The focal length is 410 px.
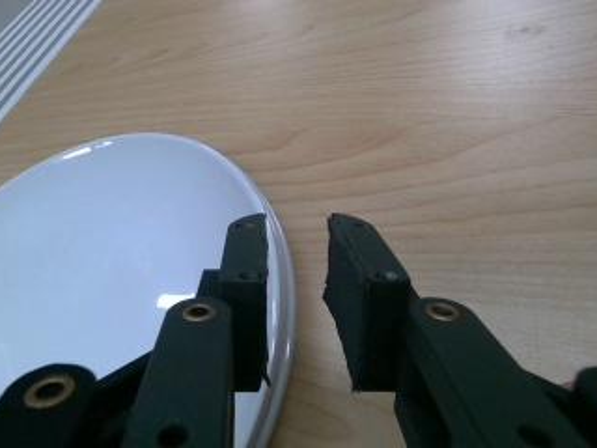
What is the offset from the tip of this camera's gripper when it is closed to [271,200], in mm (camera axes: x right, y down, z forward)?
(-12, -17, 76)

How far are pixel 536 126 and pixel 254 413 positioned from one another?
0.511ft

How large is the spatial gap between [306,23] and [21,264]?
22.2cm

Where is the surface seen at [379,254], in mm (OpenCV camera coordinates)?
(16, 6, 83)

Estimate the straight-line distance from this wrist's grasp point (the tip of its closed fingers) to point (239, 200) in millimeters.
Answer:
50

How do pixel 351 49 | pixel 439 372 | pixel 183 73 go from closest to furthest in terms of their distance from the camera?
1. pixel 439 372
2. pixel 351 49
3. pixel 183 73

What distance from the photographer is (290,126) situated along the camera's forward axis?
8.46 inches

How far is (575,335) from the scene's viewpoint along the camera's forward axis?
127mm

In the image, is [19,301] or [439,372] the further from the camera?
[19,301]

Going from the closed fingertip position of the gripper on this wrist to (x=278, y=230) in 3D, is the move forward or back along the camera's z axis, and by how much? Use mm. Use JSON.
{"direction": "forward", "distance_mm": 50}

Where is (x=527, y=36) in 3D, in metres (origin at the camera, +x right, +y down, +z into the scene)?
(0.109, -0.090, 0.204)

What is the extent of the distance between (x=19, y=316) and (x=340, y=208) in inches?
6.00

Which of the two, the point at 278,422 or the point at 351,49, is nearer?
the point at 278,422

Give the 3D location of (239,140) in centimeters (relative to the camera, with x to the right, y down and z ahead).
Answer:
(-3.2, -4.5, 22.0)

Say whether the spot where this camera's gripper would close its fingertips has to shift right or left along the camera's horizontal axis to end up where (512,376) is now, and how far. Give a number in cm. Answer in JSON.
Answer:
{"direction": "right", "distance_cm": 3.0}

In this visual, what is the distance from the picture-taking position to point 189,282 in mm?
159

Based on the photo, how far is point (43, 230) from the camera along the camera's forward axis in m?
0.19

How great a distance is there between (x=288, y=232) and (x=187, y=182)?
49mm

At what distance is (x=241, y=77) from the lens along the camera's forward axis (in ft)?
0.83

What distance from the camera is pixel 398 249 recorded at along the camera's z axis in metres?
0.16

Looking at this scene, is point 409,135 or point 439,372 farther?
point 409,135

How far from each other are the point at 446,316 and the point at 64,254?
0.17m

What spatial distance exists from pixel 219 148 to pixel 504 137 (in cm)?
13.7

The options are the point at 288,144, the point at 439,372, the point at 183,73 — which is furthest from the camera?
the point at 183,73

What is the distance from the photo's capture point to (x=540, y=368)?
0.12 meters

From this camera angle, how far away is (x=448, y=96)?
196 millimetres

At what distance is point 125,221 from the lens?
181 millimetres
